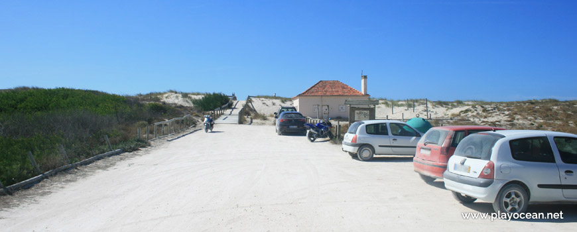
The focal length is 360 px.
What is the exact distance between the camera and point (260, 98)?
200ft

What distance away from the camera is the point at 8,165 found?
339 inches

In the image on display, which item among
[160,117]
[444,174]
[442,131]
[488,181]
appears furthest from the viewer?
[160,117]

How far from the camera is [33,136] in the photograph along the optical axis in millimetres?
12961

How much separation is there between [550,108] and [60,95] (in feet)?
154

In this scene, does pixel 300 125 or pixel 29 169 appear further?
pixel 300 125

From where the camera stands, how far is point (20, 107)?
25359 mm

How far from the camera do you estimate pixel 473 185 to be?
583 cm

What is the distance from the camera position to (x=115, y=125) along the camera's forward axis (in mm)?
19859

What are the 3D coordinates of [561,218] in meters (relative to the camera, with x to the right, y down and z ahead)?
(4.37, 1.64, 5.76)

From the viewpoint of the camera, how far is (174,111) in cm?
3891

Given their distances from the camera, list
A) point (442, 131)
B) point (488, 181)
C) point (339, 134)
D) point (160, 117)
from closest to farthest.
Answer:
point (488, 181) < point (442, 131) < point (339, 134) < point (160, 117)

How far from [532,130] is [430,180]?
2.94 m

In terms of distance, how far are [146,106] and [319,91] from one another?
17.7 m

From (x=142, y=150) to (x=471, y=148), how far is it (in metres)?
12.8

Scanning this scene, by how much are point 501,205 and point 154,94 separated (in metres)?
59.2

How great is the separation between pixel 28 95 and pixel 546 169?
3639cm

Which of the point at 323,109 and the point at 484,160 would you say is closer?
the point at 484,160

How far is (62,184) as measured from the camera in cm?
862

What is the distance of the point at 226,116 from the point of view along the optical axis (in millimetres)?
38281

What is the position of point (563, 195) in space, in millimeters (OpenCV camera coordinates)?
(4389, 1276, 5738)

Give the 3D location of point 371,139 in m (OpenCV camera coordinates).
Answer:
(2.83, 0.80, 12.22)

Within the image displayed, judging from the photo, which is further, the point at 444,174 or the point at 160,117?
the point at 160,117
